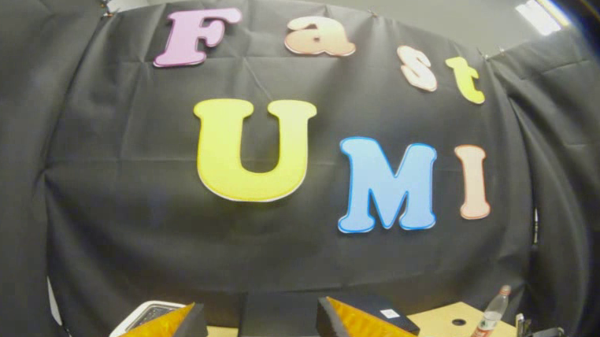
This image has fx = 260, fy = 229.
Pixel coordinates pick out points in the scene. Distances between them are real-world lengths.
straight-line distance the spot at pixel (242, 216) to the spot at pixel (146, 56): 71.4 centimeters.
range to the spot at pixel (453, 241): 75.6 centimeters.
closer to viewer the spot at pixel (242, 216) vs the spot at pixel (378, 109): The spot at pixel (242, 216).
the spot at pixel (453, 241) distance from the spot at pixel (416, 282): 22.1 centimeters.
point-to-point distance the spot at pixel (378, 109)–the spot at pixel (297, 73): 28.9 centimeters.
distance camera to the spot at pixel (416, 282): 70.1 centimeters.
